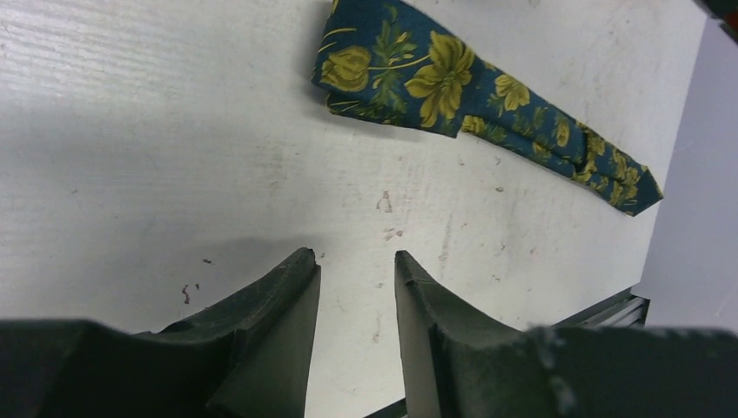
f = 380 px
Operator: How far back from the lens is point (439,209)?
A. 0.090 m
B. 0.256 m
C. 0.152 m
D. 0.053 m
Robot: B. 0.256 m
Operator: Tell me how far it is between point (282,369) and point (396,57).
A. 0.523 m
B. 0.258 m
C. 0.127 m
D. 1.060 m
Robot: C. 0.127 m
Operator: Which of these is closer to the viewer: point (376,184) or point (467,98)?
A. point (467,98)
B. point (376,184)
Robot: A. point (467,98)
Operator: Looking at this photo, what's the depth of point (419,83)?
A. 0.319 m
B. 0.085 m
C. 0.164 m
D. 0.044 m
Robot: C. 0.164 m
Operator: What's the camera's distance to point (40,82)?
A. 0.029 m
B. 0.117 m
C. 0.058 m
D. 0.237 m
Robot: B. 0.117 m
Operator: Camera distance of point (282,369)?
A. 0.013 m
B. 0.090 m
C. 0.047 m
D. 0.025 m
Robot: B. 0.090 m
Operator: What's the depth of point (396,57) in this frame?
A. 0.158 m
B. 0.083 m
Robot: A. 0.158 m
